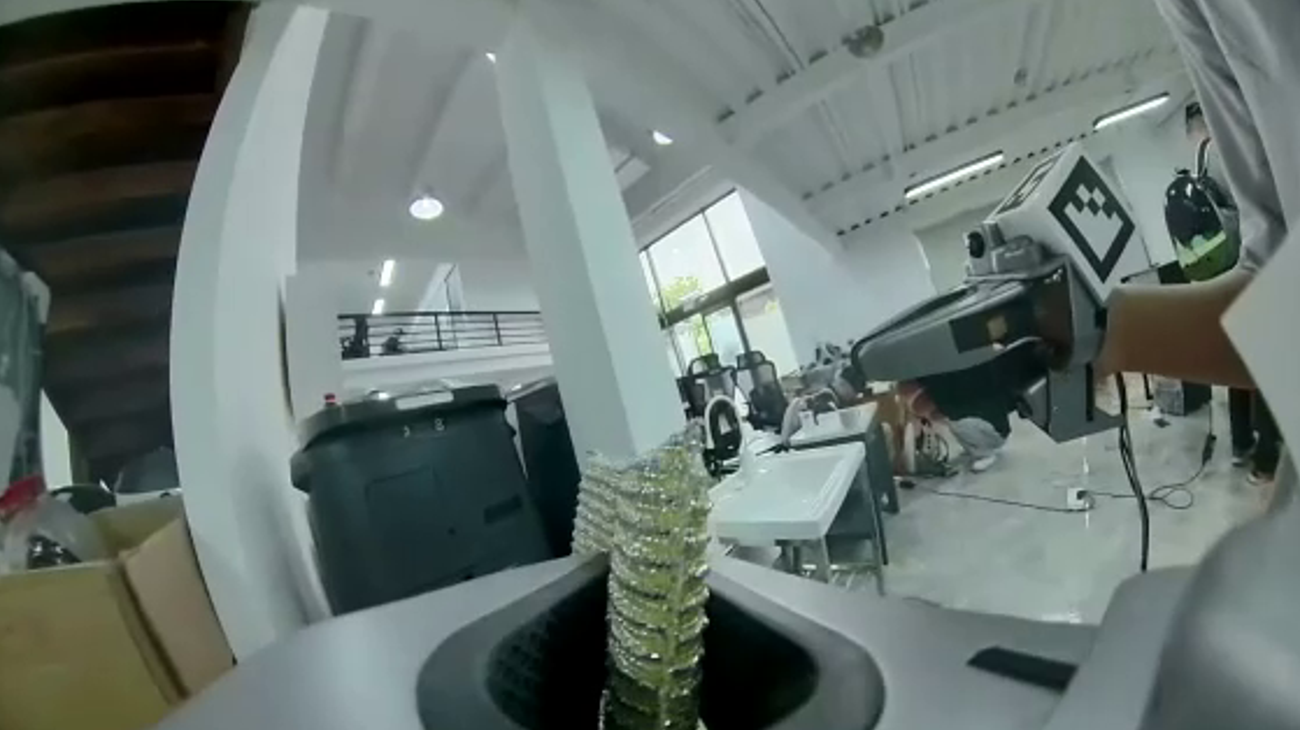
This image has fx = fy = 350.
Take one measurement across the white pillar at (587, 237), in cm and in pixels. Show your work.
Actual size ≈ 31.4 cm
Edges: (527, 253), (631, 227)
Size in pixels = √((631 − 527)² + (253 − 227)²) = 107 px
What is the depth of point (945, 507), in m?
1.88
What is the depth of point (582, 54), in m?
1.25
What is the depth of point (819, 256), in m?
4.80
